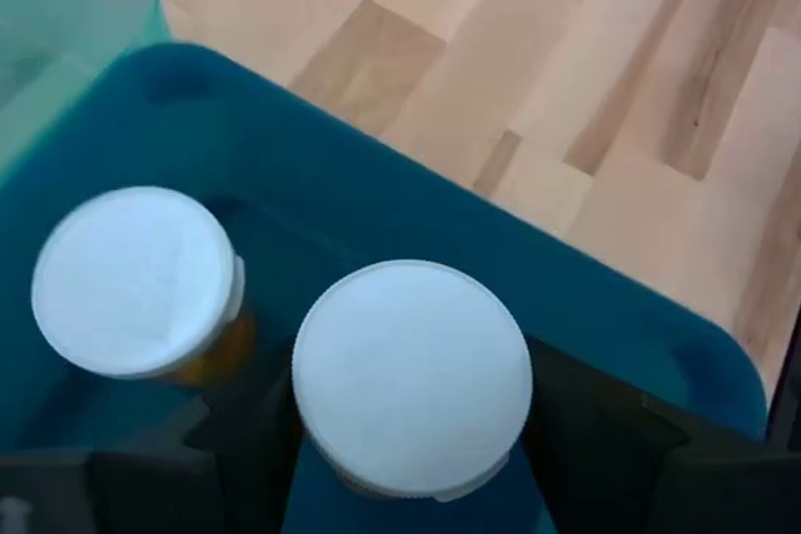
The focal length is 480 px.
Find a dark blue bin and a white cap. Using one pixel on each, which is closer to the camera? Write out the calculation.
Dark blue bin: pixel (327, 205), depth ≈ 17.3 cm
White cap: pixel (411, 370), depth ≈ 9.4 cm
Comparison: 9.4 < 17.3
Closer to the camera: white cap
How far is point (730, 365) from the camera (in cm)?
12.4
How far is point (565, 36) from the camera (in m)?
0.238
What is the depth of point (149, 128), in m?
0.144
